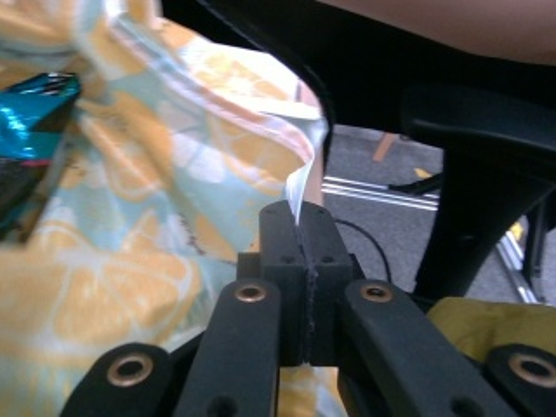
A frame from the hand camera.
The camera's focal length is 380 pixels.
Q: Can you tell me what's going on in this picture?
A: A black gripper is pinching the edge of a citrus-patterned cloth, with a black chair and a grey floor in the background.
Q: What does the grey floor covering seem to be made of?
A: Carpet
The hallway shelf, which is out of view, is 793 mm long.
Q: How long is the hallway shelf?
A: The hallway shelf is 793 mm long.
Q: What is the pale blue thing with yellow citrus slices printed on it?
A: It is a piece of fabric, which looks like a tablecloth.
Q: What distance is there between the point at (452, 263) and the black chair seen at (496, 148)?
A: about 0.161 metres
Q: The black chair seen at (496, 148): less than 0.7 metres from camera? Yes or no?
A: yes
